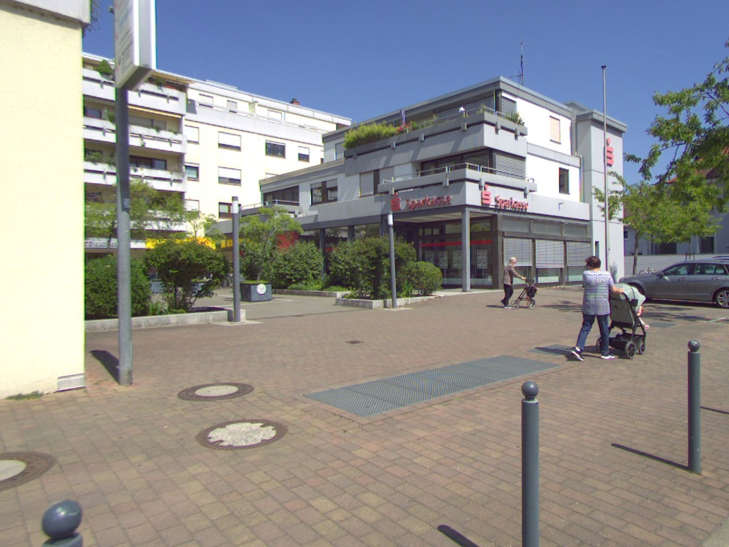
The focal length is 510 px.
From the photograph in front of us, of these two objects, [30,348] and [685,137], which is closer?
[30,348]

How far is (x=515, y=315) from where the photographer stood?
1304 cm

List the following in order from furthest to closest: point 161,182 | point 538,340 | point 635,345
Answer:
point 161,182, point 538,340, point 635,345

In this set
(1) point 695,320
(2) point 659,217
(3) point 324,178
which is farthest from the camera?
(3) point 324,178

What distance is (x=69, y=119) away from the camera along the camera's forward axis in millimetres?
5693

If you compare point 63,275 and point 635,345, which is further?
point 635,345

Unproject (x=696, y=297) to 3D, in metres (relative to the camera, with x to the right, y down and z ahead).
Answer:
(10.65, 0.75, 15.63)

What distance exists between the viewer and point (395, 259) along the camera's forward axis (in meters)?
17.9

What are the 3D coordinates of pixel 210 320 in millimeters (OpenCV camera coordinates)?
(-3804, 1108, 12926)

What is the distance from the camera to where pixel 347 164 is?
29.2m

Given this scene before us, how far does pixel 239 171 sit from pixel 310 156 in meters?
7.26

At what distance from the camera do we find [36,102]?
18.2 feet

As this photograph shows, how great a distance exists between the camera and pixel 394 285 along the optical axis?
1623 cm

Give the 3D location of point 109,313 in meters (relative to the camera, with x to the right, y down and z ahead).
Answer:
(-5.61, 0.83, 11.63)

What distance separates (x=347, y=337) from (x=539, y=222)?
17.4 meters

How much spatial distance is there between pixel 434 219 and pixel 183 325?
15177mm

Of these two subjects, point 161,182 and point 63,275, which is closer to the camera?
point 63,275

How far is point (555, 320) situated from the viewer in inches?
469

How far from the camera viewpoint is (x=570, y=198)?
27190 millimetres

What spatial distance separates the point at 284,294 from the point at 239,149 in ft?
65.0

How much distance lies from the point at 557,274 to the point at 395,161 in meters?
10.2

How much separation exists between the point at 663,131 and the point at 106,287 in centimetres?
1380

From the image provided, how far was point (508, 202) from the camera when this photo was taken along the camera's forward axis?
72.4 feet
